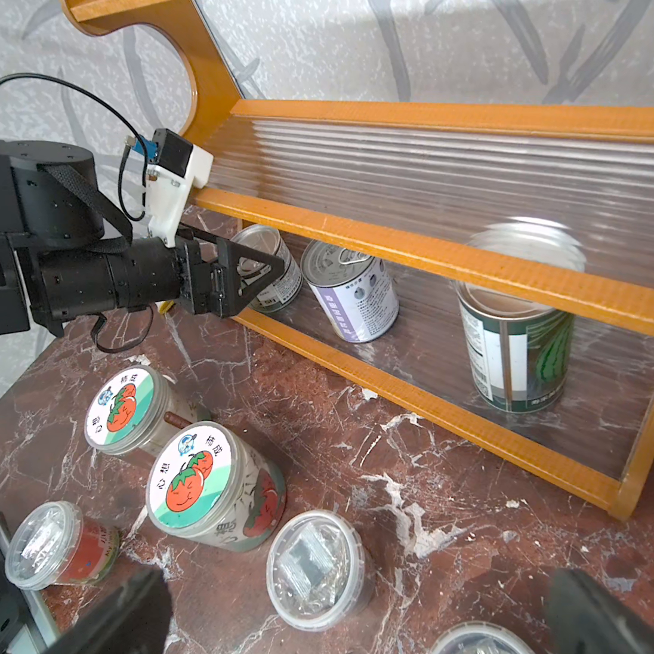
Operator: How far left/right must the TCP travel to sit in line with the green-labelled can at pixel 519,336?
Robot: right: 96 mm
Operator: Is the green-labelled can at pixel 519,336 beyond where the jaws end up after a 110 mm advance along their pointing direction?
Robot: yep
